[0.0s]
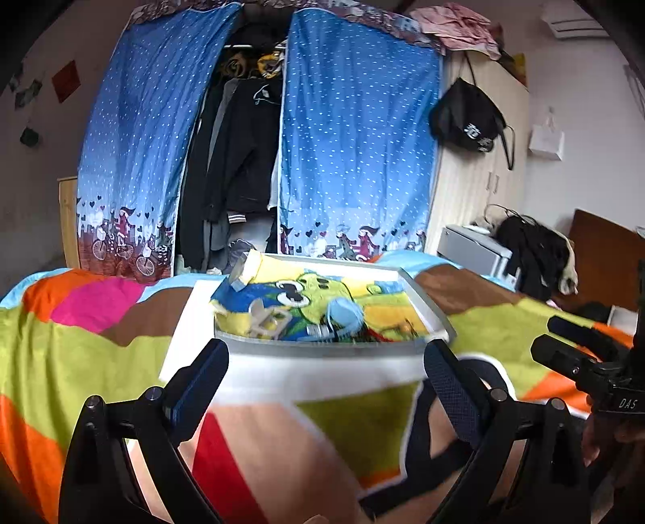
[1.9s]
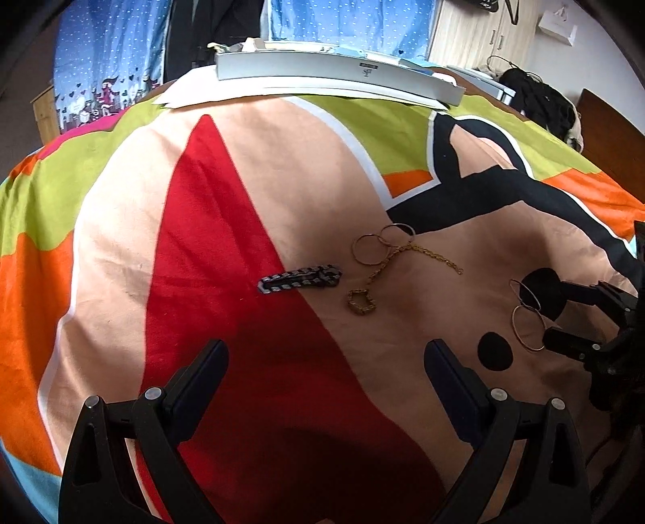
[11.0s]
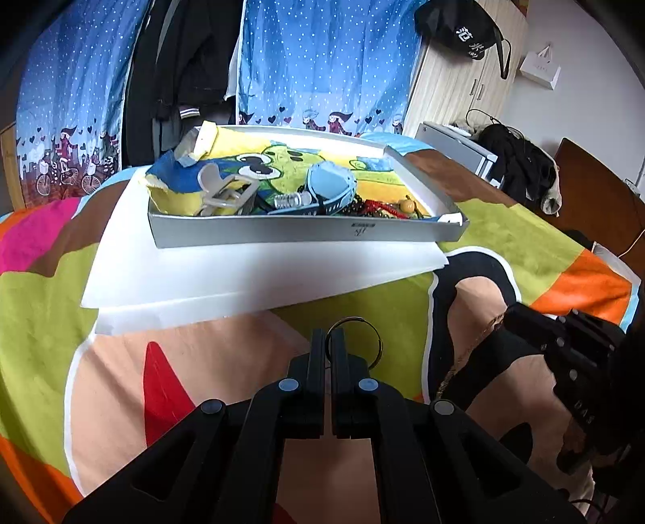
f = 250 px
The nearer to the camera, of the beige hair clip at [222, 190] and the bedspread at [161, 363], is the bedspread.
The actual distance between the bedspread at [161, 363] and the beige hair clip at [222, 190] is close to 5.8 in.
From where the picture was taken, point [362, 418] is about 2.7 in away.
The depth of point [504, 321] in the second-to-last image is 5.9 in.
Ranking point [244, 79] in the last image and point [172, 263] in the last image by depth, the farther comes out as point [244, 79] in the last image.
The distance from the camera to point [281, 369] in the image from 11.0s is 6.6 in.
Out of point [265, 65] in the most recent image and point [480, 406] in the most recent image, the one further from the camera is point [265, 65] in the most recent image.
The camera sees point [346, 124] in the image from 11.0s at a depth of 30.2 in.
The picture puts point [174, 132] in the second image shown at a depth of 6.7 in.
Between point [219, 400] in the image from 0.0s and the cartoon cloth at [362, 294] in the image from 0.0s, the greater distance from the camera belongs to the cartoon cloth at [362, 294] in the image from 0.0s.
